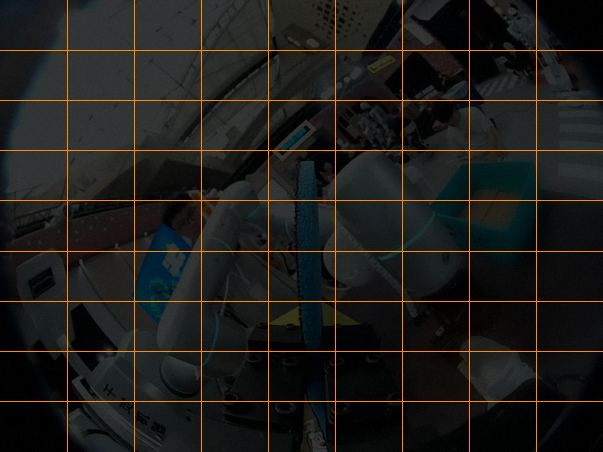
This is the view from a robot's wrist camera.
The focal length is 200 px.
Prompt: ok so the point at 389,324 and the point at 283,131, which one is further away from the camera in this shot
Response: The point at 283,131.

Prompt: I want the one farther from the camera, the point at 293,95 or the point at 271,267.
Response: The point at 293,95.

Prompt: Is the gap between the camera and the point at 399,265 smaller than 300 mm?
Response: Yes.

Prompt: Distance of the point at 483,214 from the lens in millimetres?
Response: 533 mm.

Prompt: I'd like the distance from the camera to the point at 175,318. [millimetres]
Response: 264 mm.

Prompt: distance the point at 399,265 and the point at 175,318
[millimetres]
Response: 368 mm.

